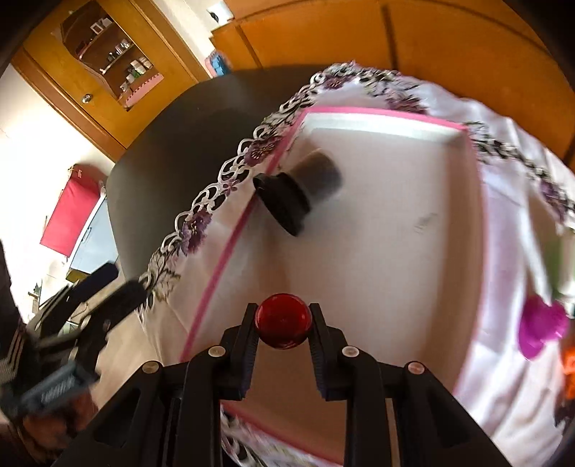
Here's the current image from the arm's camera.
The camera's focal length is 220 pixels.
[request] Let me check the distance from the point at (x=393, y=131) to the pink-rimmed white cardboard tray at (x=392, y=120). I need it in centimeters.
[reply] 1.3 cm
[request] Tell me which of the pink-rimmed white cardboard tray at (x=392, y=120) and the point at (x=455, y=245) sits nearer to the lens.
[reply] the point at (x=455, y=245)
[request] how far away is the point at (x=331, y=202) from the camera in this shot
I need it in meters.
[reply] 0.192 m
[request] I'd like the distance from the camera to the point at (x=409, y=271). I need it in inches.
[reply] 5.7 in
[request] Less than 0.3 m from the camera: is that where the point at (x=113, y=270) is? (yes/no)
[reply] yes
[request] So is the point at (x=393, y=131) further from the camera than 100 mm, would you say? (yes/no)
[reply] yes
